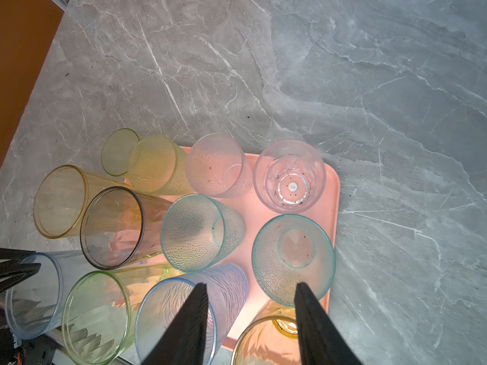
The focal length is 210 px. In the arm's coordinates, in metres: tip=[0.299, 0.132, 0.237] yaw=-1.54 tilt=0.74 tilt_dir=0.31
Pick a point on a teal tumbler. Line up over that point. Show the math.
Teal tumbler: at (291, 256)
Where the gripper would land: (283, 262)
Gap right in the picture: about 0.007 m
Gap up in the picture: about 0.006 m
Picture right, in the arm's axes = (cos(yaw), sin(yaw)) = (cos(-1.54), sin(-1.54)) = (0.031, -1.000)
Picture up, in the arm's axes = (-sin(yaw), cos(yaw)) = (1.000, 0.031)
Move = gap right * picture right + gap up * picture up = 0.007 * (0.031, -1.000) + 0.006 * (1.000, 0.031) = (0.006, -0.007) m
New position = tip + move = (0.299, 0.132) + (0.006, -0.007) = (0.305, 0.125) m
Distance to move = sqrt(0.006^2 + (-0.007)^2) = 0.009 m
Lined up already (within 0.02 m)? 0.009 < 0.02, so yes
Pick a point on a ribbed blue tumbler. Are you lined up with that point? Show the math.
Ribbed blue tumbler: at (162, 304)
Where the gripper would land: (283, 262)
Gap right in the picture: about -0.115 m
Gap up in the picture: about -0.037 m
Picture right, in the arm's axes = (cos(yaw), sin(yaw)) = (cos(-1.54), sin(-1.54)) = (0.031, -1.000)
Picture up, in the arm's axes = (-sin(yaw), cos(yaw)) = (1.000, 0.031)
Move = gap right * picture right + gap up * picture up = -0.115 * (0.031, -1.000) + (-0.037) * (1.000, 0.031) = (-0.041, 0.114) m
New position = tip + move = (0.299, 0.132) + (-0.041, 0.114) = (0.258, 0.246) m
Distance to move = sqrt((-0.041)^2 + 0.114^2) = 0.121 m
Lined up (within 0.02 m)? 0.121 >= 0.02, so no
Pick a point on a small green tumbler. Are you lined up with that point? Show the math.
Small green tumbler: at (117, 152)
Where the gripper would land: (283, 262)
Gap right in the picture: about -0.262 m
Gap up in the picture: about 0.138 m
Picture right, in the arm's axes = (cos(yaw), sin(yaw)) = (cos(-1.54), sin(-1.54)) = (0.031, -1.000)
Picture up, in the arm's axes = (-sin(yaw), cos(yaw)) = (1.000, 0.031)
Move = gap right * picture right + gap up * picture up = -0.262 * (0.031, -1.000) + 0.138 * (1.000, 0.031) = (0.130, 0.266) m
New position = tip + move = (0.299, 0.132) + (0.130, 0.266) = (0.429, 0.398) m
Distance to move = sqrt(0.130^2 + 0.266^2) = 0.296 m
Lined up (within 0.02 m)? 0.296 >= 0.02, so no
